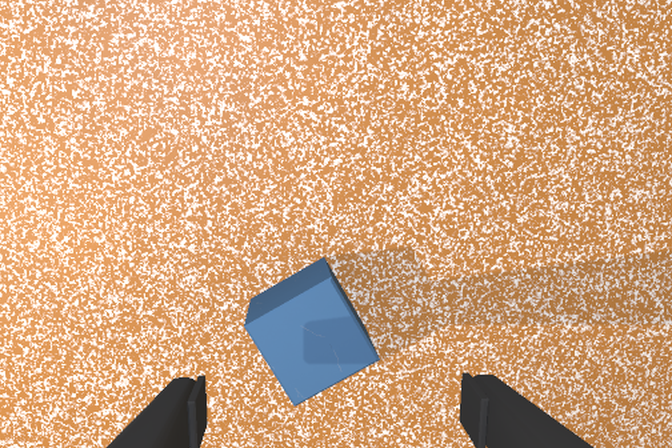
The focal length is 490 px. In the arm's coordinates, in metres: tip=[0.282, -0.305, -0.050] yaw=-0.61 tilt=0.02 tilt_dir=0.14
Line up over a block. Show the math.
Block: pixel (310, 332)
Going straight down, the gripper lands at: (324, 348)
Error right in the image ≈ -0.005 m
Error up in the image ≈ 0.005 m
Image right, in the arm's axes = (cos(yaw), sin(yaw)) = (cos(-0.61), sin(-0.61)) = (0.820, -0.573)
Image up, in the arm's axes = (-sin(yaw), cos(yaw)) = (0.573, 0.820)
Move = error right · image right + error up · image up = -0.005 · (0.820, -0.573) + 0.005 · (0.573, 0.820) = (-0.001, 0.007) m
New position = tip + move = (0.282, -0.305) + (-0.001, 0.007) = (0.281, -0.298) m
Distance to move = √((-0.001)² + 0.007²) = 0.007 m
Lined up already (within 0.02 m)? 0.007 < 0.02, so yes
